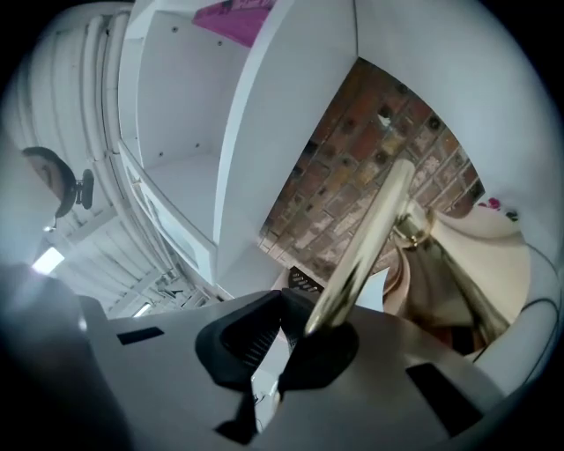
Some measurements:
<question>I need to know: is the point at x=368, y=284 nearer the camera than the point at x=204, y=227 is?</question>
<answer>No.</answer>
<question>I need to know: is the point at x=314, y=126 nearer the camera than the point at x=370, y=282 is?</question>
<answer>Yes.</answer>
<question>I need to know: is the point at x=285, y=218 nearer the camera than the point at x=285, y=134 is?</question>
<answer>No.</answer>
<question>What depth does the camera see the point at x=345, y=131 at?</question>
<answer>About 28.8 cm.</answer>
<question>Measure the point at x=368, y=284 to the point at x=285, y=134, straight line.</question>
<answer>About 53.6 cm.</answer>
